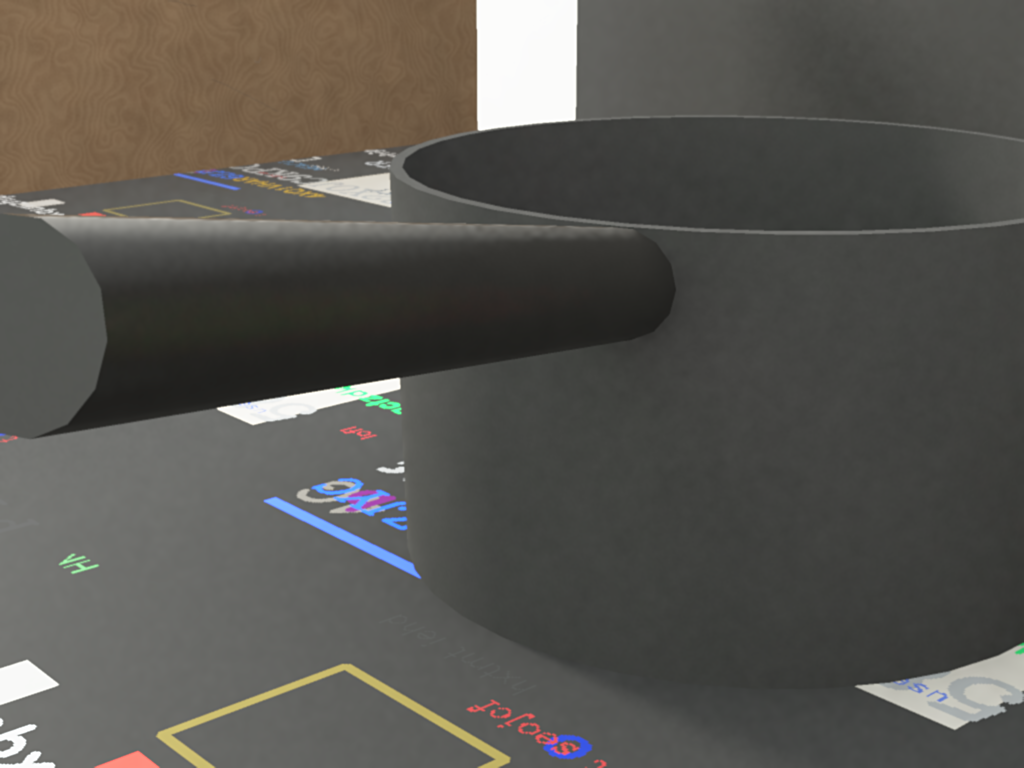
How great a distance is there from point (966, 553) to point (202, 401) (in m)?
0.202

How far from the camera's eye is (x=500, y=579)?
1.134ft

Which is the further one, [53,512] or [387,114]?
[387,114]

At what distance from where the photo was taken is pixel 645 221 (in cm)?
46.2

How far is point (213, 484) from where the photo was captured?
0.441 metres

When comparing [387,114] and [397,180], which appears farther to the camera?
[387,114]

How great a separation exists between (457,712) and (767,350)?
3.70 inches

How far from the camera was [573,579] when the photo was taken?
333 mm

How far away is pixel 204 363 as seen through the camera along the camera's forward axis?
6.57 inches

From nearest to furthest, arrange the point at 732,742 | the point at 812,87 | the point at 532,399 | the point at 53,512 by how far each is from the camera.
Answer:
1. the point at 732,742
2. the point at 532,399
3. the point at 53,512
4. the point at 812,87

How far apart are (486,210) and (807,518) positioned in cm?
8.9

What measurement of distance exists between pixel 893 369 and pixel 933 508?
0.106 ft

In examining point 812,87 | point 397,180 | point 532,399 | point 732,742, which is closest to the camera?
point 732,742

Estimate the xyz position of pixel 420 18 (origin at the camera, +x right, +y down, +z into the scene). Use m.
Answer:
(-0.059, -0.235, 1.029)

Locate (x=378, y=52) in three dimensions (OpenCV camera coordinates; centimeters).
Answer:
(-8.5, -21.0, 101.3)

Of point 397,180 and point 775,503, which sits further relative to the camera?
point 397,180

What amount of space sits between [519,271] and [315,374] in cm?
5.5

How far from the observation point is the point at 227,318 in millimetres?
169

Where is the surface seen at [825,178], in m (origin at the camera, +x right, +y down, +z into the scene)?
(0.089, -0.058, 0.454)

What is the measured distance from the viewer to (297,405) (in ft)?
1.672

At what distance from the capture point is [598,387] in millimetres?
317

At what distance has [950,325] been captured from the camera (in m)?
0.308

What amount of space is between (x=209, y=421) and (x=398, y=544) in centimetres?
11.8
